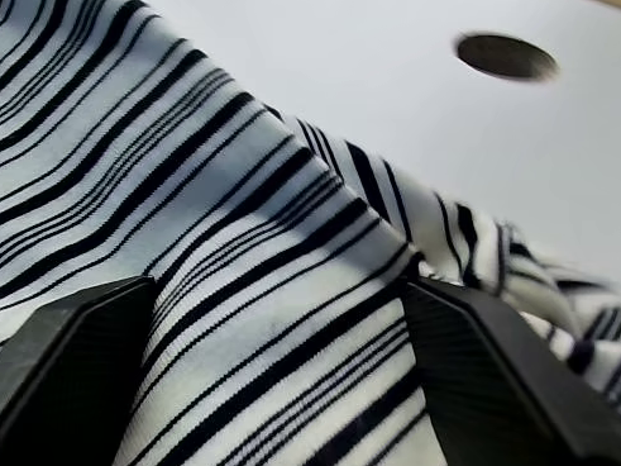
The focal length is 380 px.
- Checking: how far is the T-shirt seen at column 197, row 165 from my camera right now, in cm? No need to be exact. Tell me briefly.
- The T-shirt seen at column 197, row 165 is at a depth of 11 centimeters.
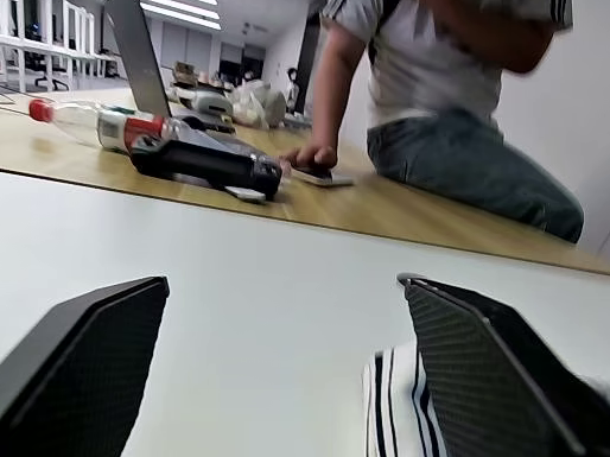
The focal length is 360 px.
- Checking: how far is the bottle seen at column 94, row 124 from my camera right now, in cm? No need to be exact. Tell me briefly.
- The bottle seen at column 94, row 124 is at a depth of 53 centimeters.
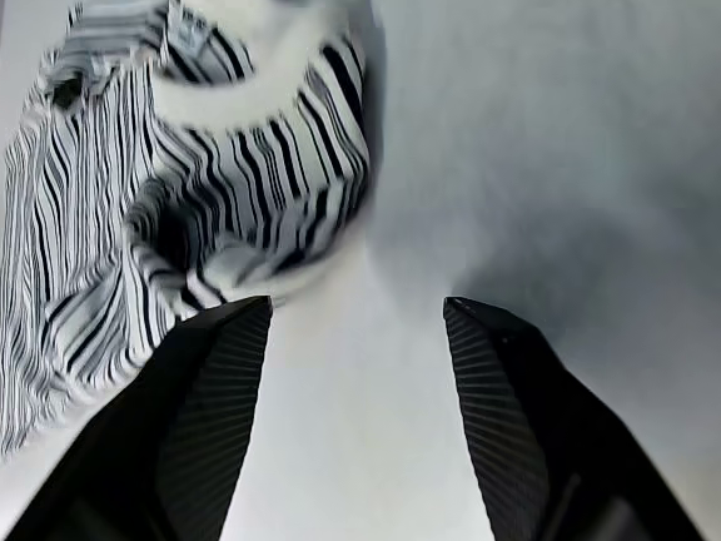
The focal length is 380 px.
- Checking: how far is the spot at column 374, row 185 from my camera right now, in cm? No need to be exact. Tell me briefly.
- The spot at column 374, row 185 is at a depth of 13 centimeters.
